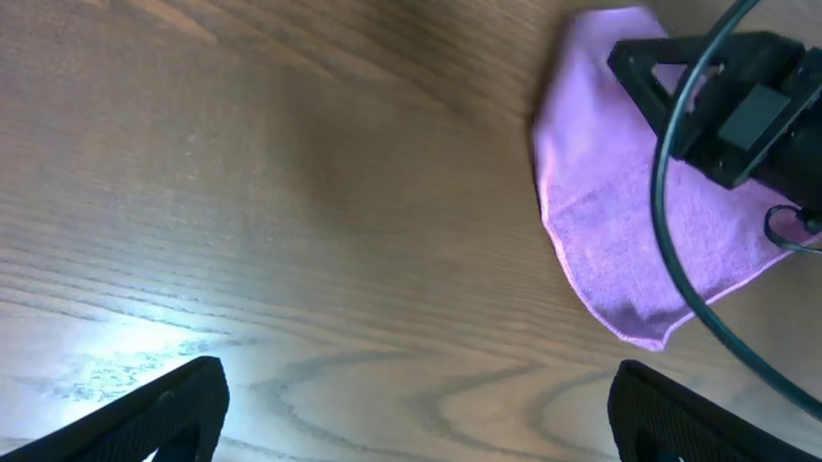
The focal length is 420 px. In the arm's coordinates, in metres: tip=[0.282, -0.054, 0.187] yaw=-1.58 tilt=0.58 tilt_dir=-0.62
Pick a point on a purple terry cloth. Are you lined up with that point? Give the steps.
Purple terry cloth: pixel (595, 139)
Spot straight below the gripper: (309, 284)
Error right in the picture ≈ 0.228 m
Error up in the picture ≈ 0.116 m
Picture right, in the arm's axes = (cos(yaw), sin(yaw)) = (cos(-1.58), sin(-1.58)) = (-0.009, -1.000)
Picture up, in the arm's axes = (-sin(yaw), cos(yaw)) = (1.000, -0.009)
Move = error right × picture right + error up × picture up = 0.228 × (-0.009, -1.000) + 0.116 × (1.000, -0.009) = (0.114, -0.229) m
Goal = tip + move = (0.282, -0.054) + (0.114, -0.229) = (0.396, -0.283) m
Length of the move = √(0.114² + (-0.229)²) = 0.256 m
Lined up (within 0.02 m)? 0.256 ≥ 0.02, so no
